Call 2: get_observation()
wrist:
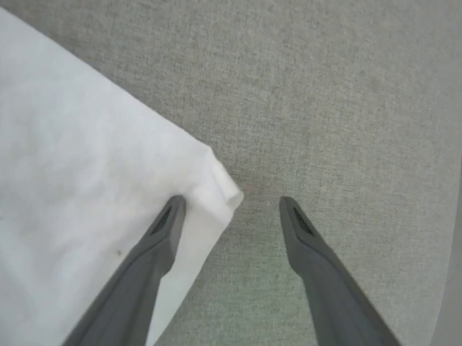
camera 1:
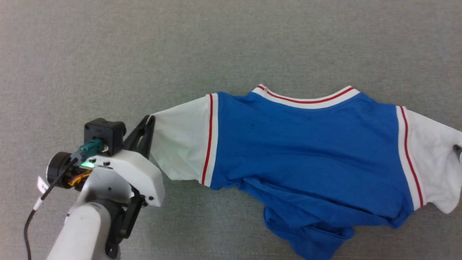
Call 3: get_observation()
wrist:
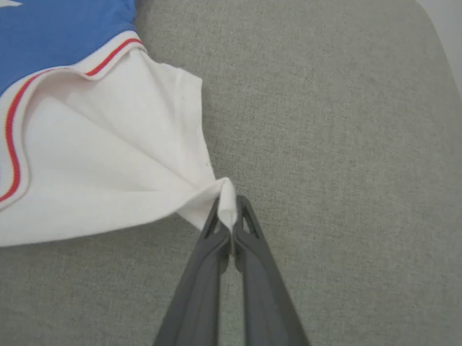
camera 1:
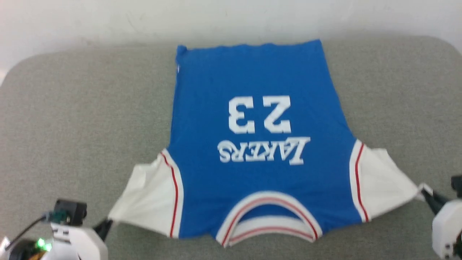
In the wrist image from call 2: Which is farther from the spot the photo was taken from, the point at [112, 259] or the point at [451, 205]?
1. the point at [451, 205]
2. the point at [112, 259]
1
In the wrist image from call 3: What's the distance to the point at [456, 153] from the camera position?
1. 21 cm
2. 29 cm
1
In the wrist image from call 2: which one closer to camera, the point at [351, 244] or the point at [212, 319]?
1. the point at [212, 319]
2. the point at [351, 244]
1
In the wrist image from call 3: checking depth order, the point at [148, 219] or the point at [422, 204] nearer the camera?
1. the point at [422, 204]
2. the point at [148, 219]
2
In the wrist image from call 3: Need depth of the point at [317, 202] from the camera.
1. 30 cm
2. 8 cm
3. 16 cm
3
